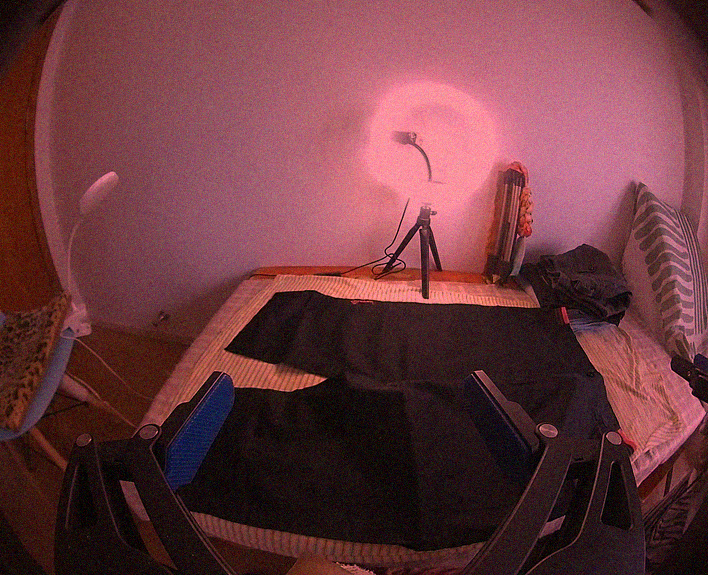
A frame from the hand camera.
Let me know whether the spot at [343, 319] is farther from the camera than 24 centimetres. Yes
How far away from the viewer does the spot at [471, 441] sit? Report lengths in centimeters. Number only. 26.2
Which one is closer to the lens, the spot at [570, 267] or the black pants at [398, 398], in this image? black pants at [398, 398]
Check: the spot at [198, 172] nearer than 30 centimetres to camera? No
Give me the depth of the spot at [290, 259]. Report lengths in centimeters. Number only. 74.4
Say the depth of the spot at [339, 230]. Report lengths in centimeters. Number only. 69.0
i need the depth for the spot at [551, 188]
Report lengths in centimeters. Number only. 55.8
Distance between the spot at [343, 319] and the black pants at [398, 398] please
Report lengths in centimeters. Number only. 22.3
